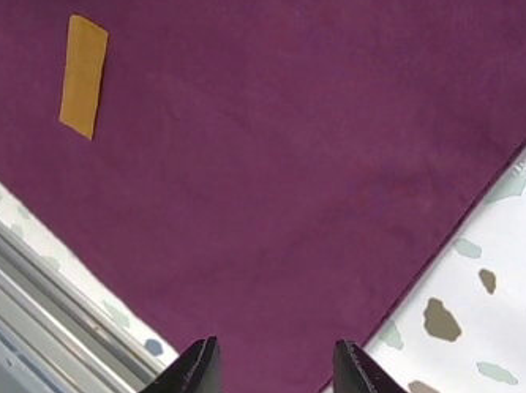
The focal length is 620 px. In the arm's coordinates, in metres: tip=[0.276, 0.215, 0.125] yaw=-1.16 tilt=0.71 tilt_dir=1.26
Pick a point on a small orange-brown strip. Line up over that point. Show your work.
Small orange-brown strip: pixel (87, 40)
Where the gripper would land: (436, 225)
Error right in the picture ≈ -0.181 m
Error up in the picture ≈ 0.059 m
Picture right, in the arm's axes = (cos(yaw), sin(yaw)) = (cos(-1.16), sin(-1.16)) = (0.399, -0.917)
Picture up, in the arm's axes = (-sin(yaw), cos(yaw)) = (0.917, 0.399)
Move = error right × picture right + error up × picture up = -0.181 × (0.399, -0.917) + 0.059 × (0.917, 0.399) = (-0.018, 0.190) m
Goal = tip + move = (0.276, 0.215) + (-0.018, 0.190) = (0.258, 0.405) m
Distance to move = √((-0.018)² + 0.190²) = 0.191 m
Already lined up (within 0.02 m)? 0.191 ≥ 0.02, so no
